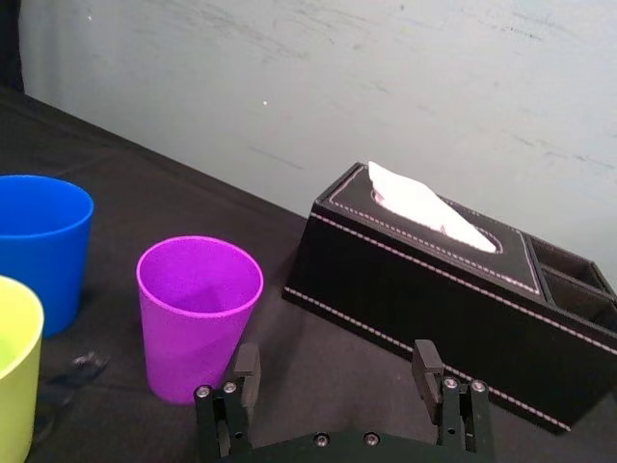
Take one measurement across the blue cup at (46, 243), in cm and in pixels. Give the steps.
Physical size ≈ 9.5 cm
Edges: (46, 177), (46, 336)
Size in pixels = 336 - 177 = 159 px
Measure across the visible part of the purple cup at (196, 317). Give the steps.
Physical size ≈ 5.6 cm
Edges: (141, 324), (251, 312)
Size in pixels = sqrt((251 - 141)^2 + (324 - 312)^2) = 111 px
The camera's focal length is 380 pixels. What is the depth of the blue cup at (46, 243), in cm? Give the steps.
Distance = focal length * physical size / size in pixels = 380 * 9.5 / 159 = 22.7 cm
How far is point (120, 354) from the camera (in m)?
0.23
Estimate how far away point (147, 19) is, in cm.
69.4
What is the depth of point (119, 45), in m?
0.73
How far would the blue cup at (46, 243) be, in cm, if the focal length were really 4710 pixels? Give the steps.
Distance = focal length * physical size / size in pixels = 4710 * 9.5 / 159 = 281.4 cm
